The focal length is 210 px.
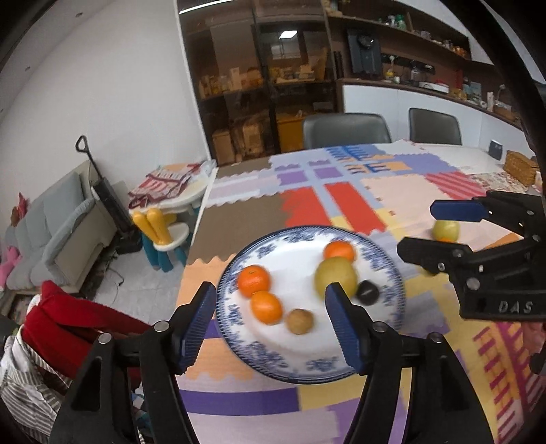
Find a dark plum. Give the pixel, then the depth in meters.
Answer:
[368, 291], 0.195 meters

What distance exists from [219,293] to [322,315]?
12.0cm

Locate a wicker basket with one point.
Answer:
(520, 167)

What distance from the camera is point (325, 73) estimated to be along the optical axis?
0.959m

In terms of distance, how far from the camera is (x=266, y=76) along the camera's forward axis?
94.0 cm

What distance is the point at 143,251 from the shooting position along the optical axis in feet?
5.100

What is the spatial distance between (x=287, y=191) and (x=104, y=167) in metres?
1.832

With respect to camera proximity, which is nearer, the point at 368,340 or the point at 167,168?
the point at 368,340

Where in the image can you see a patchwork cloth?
(341, 198)

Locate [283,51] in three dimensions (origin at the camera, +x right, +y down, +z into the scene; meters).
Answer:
(0.080, -1.162, 0.977)

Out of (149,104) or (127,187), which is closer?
(149,104)

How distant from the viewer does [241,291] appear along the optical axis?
0.736ft

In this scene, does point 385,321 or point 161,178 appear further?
point 161,178

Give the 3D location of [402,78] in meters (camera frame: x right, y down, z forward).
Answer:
(1.090, -1.273, 1.120)

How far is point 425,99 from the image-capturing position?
2.992ft

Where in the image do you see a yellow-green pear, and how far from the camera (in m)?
(445, 230), 0.224 m

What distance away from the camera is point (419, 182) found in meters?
0.395

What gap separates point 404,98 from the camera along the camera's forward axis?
925 mm

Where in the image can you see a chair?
(68, 324)

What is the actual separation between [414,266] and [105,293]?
184.1 centimetres

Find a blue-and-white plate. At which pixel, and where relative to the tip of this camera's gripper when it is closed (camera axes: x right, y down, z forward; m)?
[389,269], offset (0.145, 0.010, 0.093)

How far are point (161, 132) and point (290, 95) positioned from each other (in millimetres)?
978

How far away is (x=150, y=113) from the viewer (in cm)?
120.3
